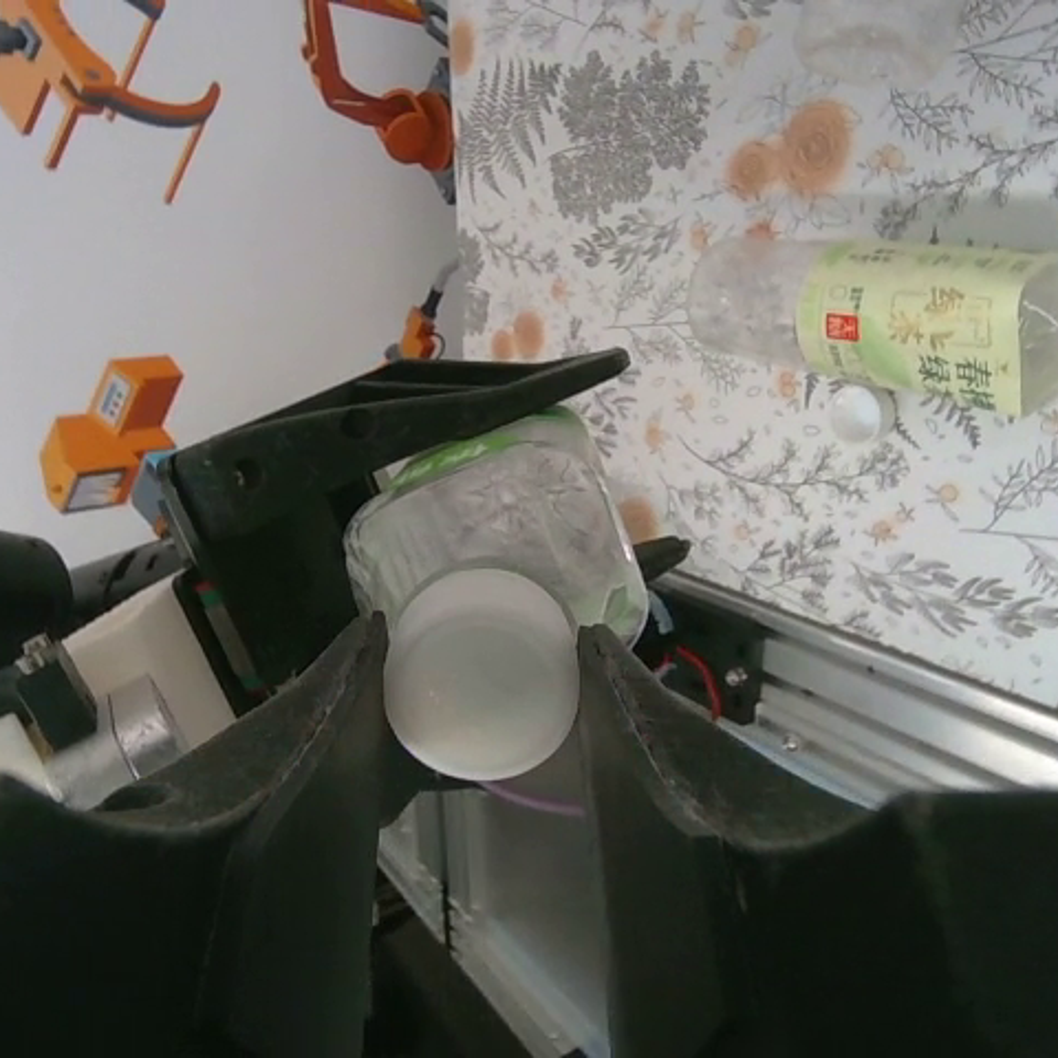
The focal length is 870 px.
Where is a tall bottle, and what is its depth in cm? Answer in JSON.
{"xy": [933, 320], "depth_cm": 34.8}
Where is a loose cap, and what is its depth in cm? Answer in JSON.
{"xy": [860, 411], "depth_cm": 43.3}
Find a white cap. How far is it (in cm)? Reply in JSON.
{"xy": [481, 695], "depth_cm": 13.4}
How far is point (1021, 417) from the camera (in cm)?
34.7
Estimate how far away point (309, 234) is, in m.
0.749
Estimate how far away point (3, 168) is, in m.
0.619
